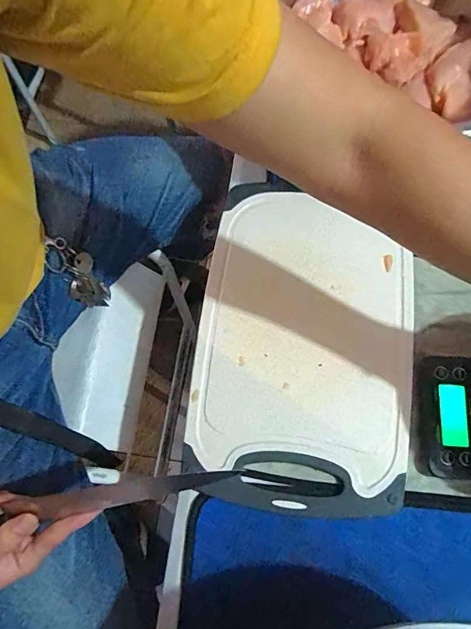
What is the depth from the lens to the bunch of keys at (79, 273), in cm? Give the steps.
Edge pixels: (59, 238), (97, 307)
Physical size across the line of sight ≈ 9.5 cm
Size in pixels = √((97 - 59)² + (307 - 238)²) = 79 px
Focal length ≈ 420 px
Depth = focal length · physical size / size in pixels = 420 · 9.5 / 79 = 50.5 cm
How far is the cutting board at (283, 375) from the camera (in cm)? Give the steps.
Edge pixels: (298, 192), (298, 514)
Physical size across the line of sight ≈ 35.8 cm
Size in pixels = 514 - 192 = 322 px
Depth = focal length · physical size / size in pixels = 420 · 35.8 / 322 = 46.7 cm
